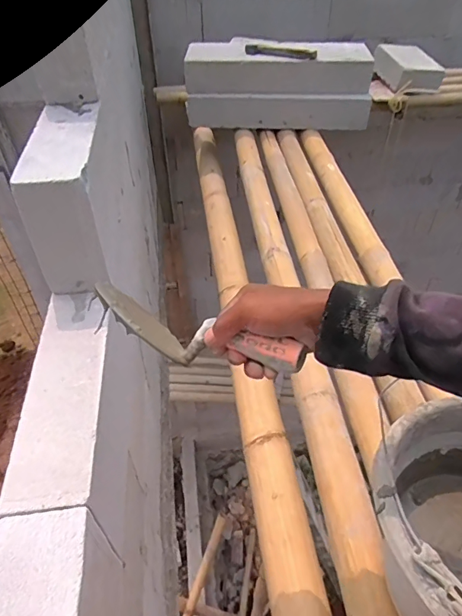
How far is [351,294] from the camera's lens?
36.7cm

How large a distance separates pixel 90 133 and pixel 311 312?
51.0cm

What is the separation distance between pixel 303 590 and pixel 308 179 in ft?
3.235

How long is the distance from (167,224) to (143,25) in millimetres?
1019

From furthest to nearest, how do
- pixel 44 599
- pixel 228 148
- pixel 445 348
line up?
pixel 228 148 > pixel 44 599 > pixel 445 348

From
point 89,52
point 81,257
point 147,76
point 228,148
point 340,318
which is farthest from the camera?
point 147,76

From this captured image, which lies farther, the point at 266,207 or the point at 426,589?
the point at 266,207

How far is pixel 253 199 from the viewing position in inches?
47.67

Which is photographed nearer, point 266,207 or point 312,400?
point 312,400

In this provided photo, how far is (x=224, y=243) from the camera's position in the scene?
1.220 metres

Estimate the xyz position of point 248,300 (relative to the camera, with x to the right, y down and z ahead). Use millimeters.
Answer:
(15, -7, 385)

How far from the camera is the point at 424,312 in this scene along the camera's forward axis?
341mm

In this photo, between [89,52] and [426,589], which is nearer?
[426,589]

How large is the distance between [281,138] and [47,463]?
4.140 ft

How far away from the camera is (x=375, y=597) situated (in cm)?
53.4

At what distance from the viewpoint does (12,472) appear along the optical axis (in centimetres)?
50.4

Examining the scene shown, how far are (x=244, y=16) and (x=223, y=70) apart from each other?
0.784 m

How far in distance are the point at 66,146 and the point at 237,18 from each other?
1.674 m

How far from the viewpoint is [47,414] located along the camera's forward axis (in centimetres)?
55.8

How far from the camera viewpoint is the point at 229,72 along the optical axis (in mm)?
1385

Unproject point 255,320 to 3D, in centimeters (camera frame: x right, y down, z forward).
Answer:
(2.1, 1.0, 38.1)

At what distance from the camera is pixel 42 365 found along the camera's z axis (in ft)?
1.998

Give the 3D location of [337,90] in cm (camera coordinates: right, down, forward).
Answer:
(34.5, -70.3, 142.6)
